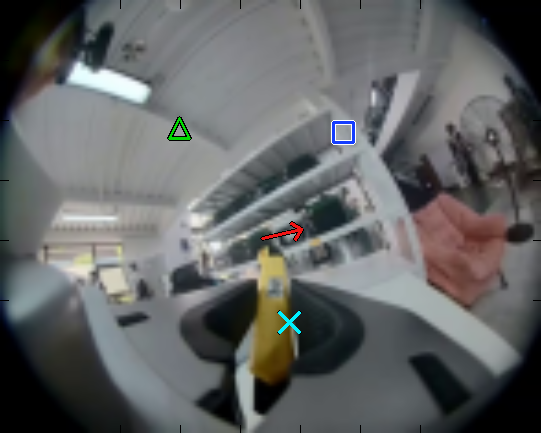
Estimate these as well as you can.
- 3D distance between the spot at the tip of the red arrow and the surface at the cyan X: 96.2cm
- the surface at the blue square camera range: 111.0cm
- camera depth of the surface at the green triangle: 120.0cm
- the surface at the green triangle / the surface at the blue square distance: 194.3cm
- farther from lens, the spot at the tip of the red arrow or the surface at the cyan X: the spot at the tip of the red arrow
